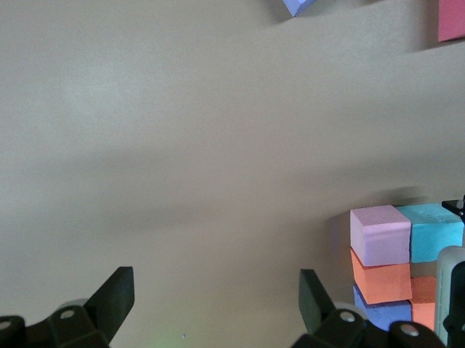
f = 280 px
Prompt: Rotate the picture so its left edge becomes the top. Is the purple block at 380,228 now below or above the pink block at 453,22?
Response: above

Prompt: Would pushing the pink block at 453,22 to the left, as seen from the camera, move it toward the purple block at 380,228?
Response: yes

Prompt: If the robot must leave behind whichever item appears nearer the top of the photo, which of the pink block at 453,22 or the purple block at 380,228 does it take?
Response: the purple block

